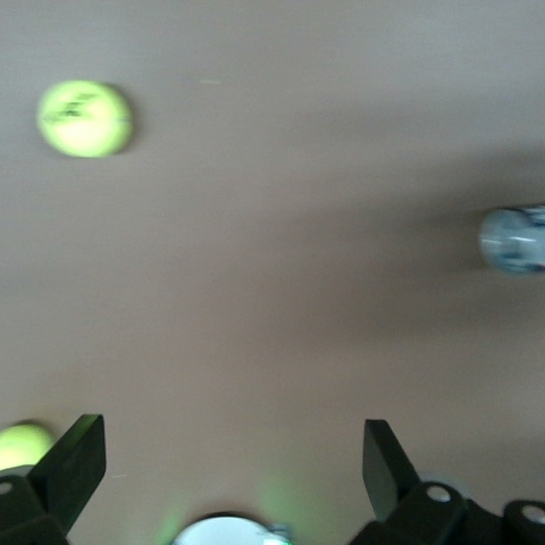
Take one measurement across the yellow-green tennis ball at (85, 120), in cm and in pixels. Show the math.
True size: about 6.5 cm
Edges: (85, 81), (85, 156)
Size in pixels = 156 - 81 = 75 px
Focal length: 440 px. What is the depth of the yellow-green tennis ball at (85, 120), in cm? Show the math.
Depth = focal length * true size / size in pixels = 440 * 6.5 / 75 = 38.1 cm
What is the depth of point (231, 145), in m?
0.462
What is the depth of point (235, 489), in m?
0.644
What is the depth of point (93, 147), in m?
0.403
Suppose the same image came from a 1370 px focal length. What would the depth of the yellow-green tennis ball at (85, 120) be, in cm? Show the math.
Depth = focal length * true size / size in pixels = 1370 * 6.5 / 75 = 118.7 cm
